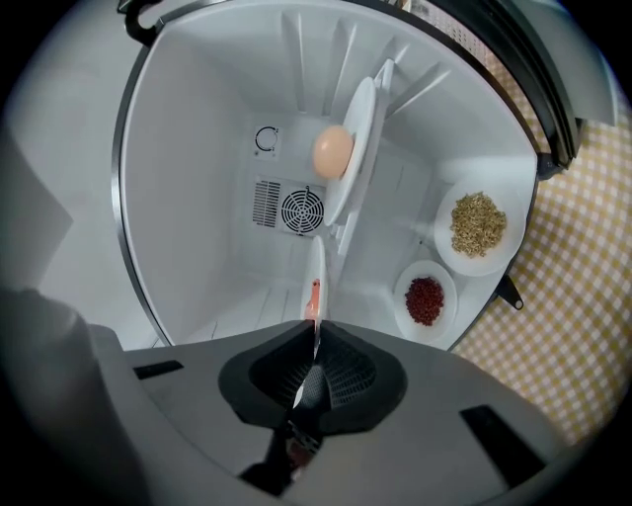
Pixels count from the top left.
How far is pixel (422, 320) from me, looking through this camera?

22.4 cm

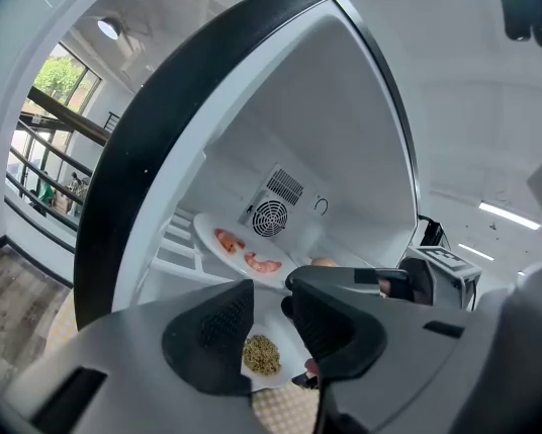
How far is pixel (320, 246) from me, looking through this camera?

40.3 cm

